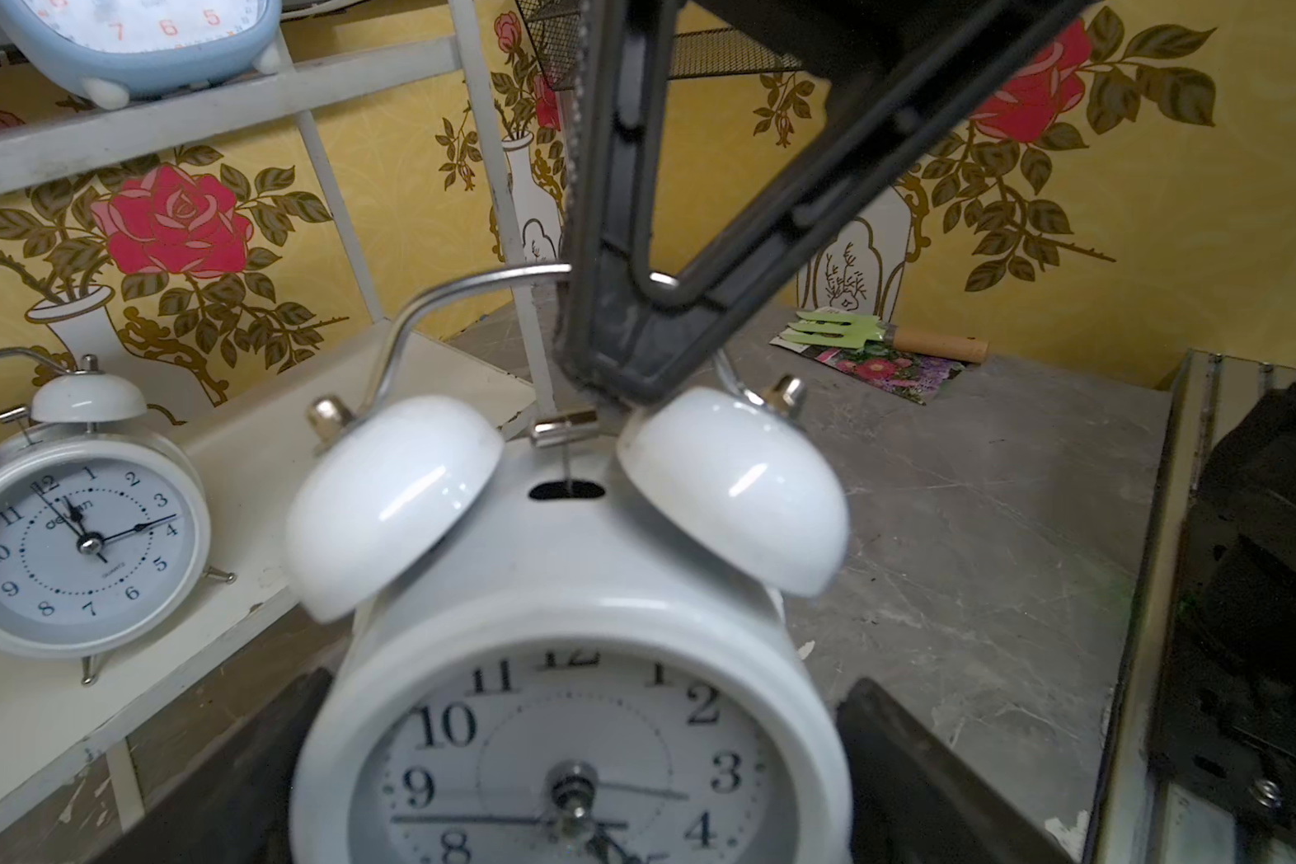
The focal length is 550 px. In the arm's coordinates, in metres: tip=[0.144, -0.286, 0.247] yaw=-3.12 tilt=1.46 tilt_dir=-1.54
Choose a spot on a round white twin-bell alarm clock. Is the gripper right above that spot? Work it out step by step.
Round white twin-bell alarm clock: pixel (572, 737)
Where the gripper would land: (575, 706)
Gap right in the picture ~ 0.003 m
Gap up in the picture ~ -0.016 m
Picture right, in the arm's axes = (cos(yaw), sin(yaw)) = (cos(-3.12), sin(-3.12)) = (-1.000, -0.022)
Picture up, in the arm's axes = (-sin(yaw), cos(yaw)) = (0.022, -1.000)
Move = gap right * picture right + gap up * picture up = 0.003 * (-1.000, -0.022) + (-0.016) * (0.022, -1.000) = (-0.003, 0.016) m
Goal = tip + move = (0.144, -0.286) + (-0.003, 0.016) = (0.141, -0.270) m
Length of the move = sqrt((-0.003)**2 + 0.016**2) = 0.016 m
Lined up (within 0.02 m)? 0.016 < 0.02, so yes
